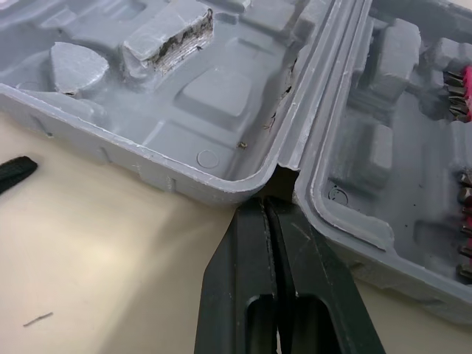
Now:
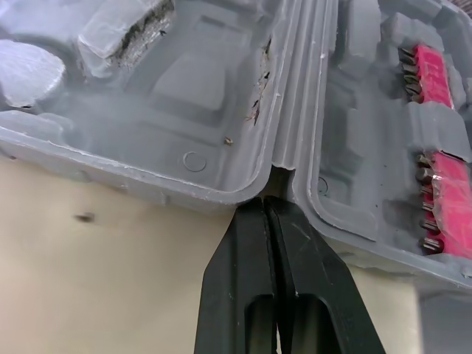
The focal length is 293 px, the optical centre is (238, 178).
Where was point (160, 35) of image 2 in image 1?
[196, 50]
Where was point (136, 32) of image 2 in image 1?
[173, 44]
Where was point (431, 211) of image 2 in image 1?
[471, 234]
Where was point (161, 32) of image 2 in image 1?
[198, 47]
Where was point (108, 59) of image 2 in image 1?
[145, 62]
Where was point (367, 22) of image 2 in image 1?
[404, 46]
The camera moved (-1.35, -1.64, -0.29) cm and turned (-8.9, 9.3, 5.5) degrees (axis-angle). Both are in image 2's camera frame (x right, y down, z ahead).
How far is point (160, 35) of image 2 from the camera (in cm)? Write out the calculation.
Match in image 1: (196, 50)
Lens distortion: small
With the camera's turn undone = (196, 50) rotated by (8.9, -9.3, -5.5) degrees = (123, -8)
Disparity in y = -8 - 35 = -43 px
Pixels from centre = -8 - 178 = -186 px
Depth = (focal length · move down - pixels from centre · move ahead) / disparity = (293 · (-1.64) - (-186) · (-0.29)) / (-43) = (-480.52 - 53.94) / (-43) = -534.46 / (-43) = 12.4 cm
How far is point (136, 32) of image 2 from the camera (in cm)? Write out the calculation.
Match in image 1: (173, 44)
Lens distortion: small
With the camera's turn undone = (173, 44) rotated by (8.9, -9.3, -5.5) degrees = (95, -15)
Disparity in y = -15 - 32 = -47 px
Pixels from centre = -15 - 178 = -193 px
Depth = (focal length · move down - pixels from centre · move ahead) / disparity = (293 · (-1.64) - (-193) · (-0.29)) / (-47) = (-480.52 - 55.97) / (-47) = -536.49 / (-47) = 11.4 cm
